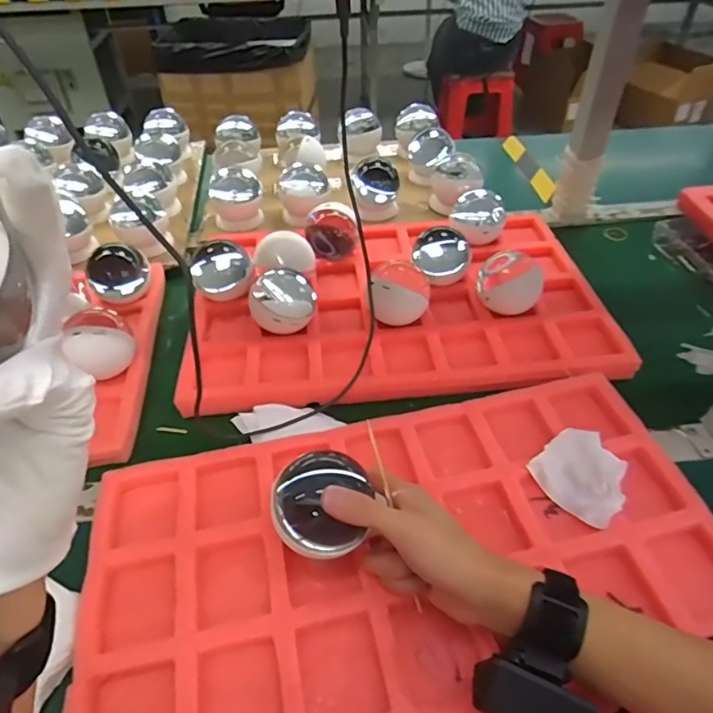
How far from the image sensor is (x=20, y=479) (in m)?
0.192

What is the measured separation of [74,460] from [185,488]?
27.5cm

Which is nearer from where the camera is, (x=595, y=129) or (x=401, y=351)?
(x=401, y=351)

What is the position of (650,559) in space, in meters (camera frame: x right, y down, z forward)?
(0.225, 0.155, 0.410)

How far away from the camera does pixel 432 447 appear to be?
499 mm

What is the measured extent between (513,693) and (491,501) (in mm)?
160

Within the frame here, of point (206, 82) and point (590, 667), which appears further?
point (206, 82)

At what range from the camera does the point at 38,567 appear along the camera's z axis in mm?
198

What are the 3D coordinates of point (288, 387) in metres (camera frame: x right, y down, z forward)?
(-0.073, 0.033, 0.579)

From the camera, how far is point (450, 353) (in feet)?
1.983

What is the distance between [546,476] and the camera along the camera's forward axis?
47.5 cm

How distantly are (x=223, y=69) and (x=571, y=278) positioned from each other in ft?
6.199

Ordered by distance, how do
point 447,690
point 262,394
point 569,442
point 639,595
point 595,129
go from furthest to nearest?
point 595,129 → point 262,394 → point 569,442 → point 639,595 → point 447,690

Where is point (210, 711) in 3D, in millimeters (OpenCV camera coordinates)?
(-97, 236, 355)

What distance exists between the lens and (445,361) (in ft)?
1.961

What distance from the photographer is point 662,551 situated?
1.354 ft

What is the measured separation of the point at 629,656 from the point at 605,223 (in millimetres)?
672

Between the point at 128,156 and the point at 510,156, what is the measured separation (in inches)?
27.77

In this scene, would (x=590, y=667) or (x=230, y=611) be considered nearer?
(x=590, y=667)

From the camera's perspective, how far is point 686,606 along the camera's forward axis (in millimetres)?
386

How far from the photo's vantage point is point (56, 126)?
96.1cm

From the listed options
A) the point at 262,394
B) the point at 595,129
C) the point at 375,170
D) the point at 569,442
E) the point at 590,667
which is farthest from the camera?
the point at 375,170

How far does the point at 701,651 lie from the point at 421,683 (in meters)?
0.172
